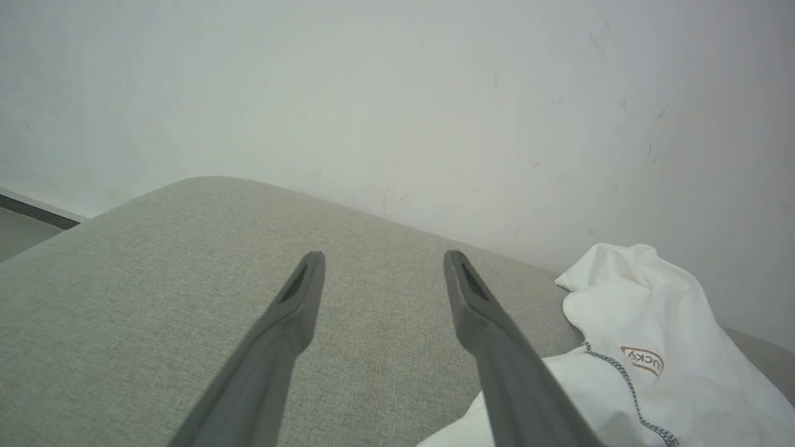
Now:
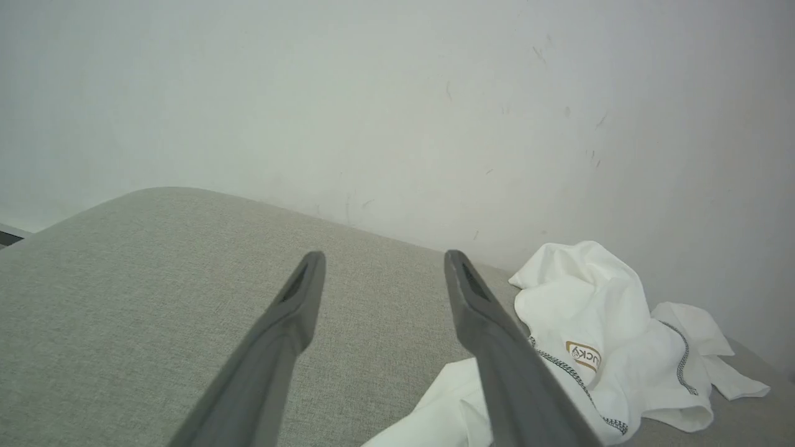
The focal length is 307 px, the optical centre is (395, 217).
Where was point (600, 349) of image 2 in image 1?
[661, 353]
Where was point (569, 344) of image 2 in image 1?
[624, 348]
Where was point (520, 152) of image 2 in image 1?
[568, 146]
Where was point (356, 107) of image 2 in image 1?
[397, 98]
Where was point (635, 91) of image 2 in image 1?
[699, 82]
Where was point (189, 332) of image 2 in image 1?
[242, 319]
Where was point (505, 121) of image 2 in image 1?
[554, 112]
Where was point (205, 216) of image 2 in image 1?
[251, 205]
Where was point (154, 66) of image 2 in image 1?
[202, 58]
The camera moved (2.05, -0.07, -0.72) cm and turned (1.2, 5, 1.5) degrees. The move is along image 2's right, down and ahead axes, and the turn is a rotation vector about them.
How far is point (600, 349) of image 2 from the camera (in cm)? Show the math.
Same point in image 1: (661, 353)
Lens distortion: too large to triangulate
Depth by eye ~ 28.7 cm
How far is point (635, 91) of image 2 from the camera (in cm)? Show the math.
Same point in image 1: (699, 82)
Lens distortion: too large to triangulate
Depth by eye ~ 48.0 cm
